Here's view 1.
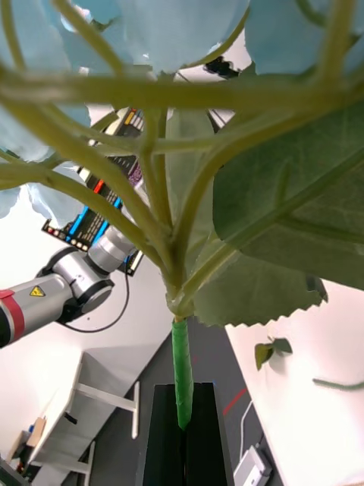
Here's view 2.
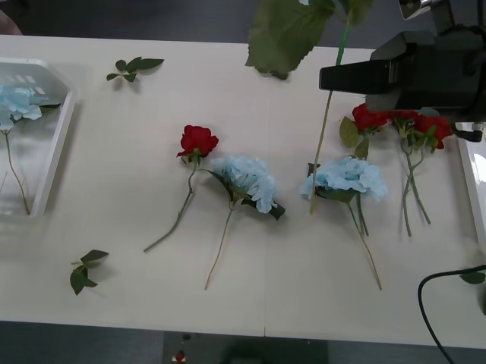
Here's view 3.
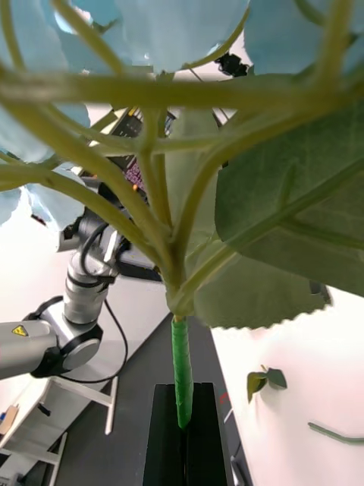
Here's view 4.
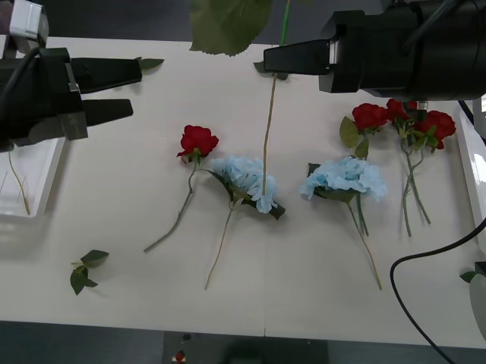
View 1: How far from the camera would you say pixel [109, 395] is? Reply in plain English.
About 2.86 metres from the camera.
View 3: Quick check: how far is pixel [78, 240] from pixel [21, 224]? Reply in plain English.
approx 1.88 metres
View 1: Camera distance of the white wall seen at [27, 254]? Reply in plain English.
Around 2.14 metres.
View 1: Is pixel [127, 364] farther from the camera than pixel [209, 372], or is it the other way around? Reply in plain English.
I'd go with pixel [127, 364].
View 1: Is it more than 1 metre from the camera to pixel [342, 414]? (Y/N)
N
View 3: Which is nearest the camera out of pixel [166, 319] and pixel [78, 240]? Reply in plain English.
Pixel [78, 240] is nearer the lens.
